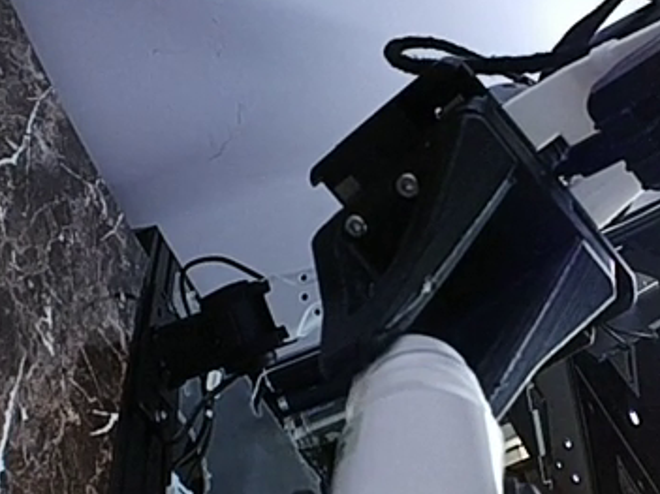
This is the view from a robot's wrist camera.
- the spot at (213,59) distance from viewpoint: 72.7 centimetres
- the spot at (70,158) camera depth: 63.3 centimetres
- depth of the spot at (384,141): 19.6 centimetres
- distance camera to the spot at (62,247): 55.7 centimetres
